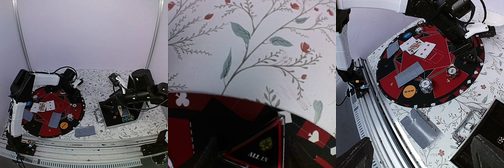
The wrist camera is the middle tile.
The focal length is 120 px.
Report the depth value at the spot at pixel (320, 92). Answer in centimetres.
roughly 10.7 centimetres
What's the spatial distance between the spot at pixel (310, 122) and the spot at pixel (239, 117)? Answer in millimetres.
roughly 68 millimetres
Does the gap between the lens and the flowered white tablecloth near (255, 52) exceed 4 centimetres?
yep
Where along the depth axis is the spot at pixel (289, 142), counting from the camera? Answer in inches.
roughly 3.1 inches
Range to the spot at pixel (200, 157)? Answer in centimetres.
roughly 6.1 centimetres
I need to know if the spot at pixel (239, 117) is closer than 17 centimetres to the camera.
yep
